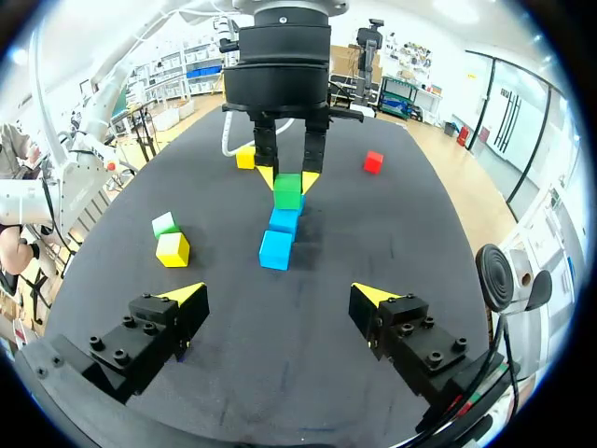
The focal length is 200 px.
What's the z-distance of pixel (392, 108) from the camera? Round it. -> 10 feet from the camera.
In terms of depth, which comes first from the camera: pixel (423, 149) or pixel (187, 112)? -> It looks like pixel (423, 149) is nearer.
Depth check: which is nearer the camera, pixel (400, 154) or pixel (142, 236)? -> Pixel (142, 236).
